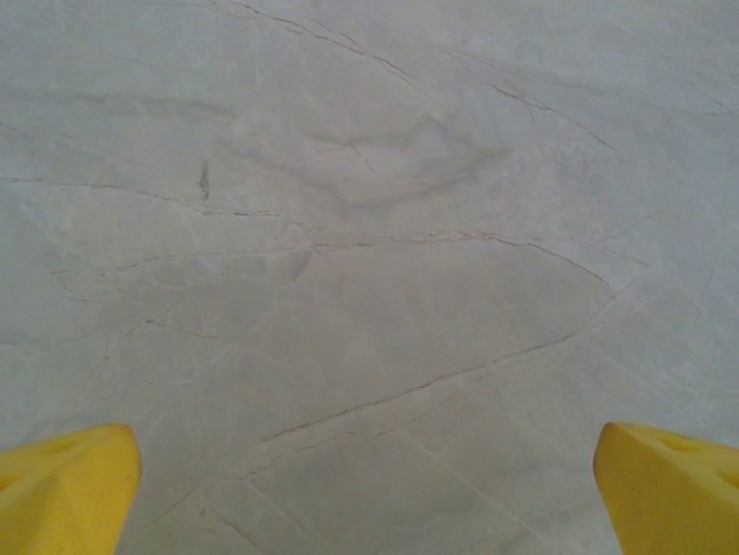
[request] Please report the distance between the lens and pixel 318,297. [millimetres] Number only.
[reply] 138
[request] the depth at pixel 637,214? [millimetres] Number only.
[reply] 159
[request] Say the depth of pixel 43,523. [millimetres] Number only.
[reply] 68
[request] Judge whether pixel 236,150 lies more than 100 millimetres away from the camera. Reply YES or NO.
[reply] YES
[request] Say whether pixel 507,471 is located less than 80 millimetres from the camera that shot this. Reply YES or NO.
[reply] NO
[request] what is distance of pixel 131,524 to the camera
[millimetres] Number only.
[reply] 113
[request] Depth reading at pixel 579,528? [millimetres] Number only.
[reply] 121
